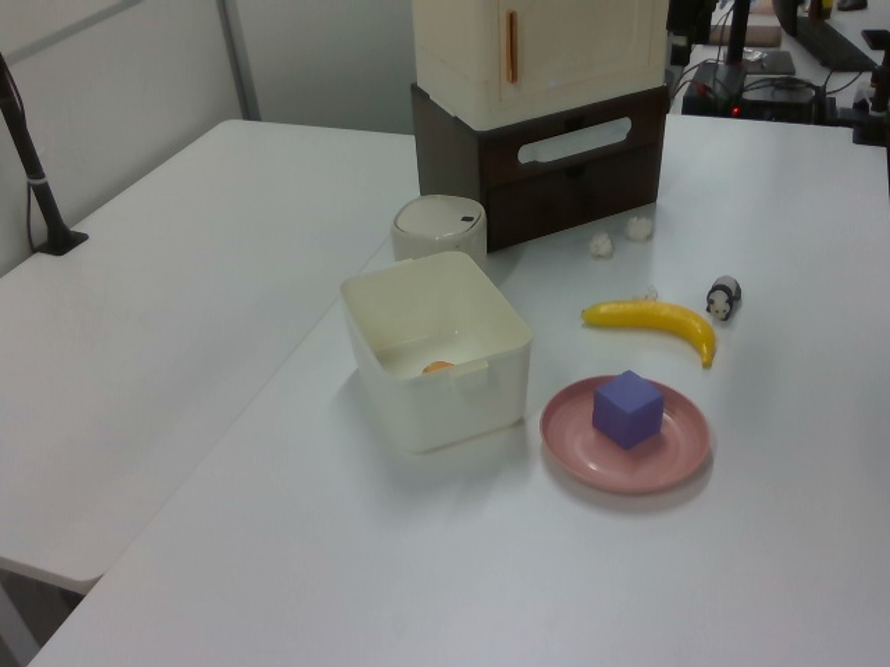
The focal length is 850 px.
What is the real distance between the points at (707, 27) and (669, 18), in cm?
12.4
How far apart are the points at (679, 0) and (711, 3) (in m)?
0.111
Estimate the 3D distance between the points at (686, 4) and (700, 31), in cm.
12.9
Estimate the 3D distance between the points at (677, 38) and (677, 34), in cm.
0.6
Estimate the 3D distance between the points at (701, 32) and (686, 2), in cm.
13.1
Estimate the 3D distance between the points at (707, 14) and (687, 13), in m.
0.120
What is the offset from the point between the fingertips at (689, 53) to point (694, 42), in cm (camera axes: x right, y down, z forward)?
1.6, -2.5, 3.3
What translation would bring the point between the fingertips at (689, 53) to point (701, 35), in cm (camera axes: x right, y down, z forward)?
2.3, -3.1, 2.4
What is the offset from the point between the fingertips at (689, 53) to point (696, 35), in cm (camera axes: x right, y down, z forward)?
1.7, -3.2, 2.7
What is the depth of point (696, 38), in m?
1.064
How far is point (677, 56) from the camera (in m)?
0.990
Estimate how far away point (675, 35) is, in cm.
97.6
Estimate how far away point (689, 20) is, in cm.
94.5
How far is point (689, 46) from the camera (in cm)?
98.3
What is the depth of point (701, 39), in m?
1.062
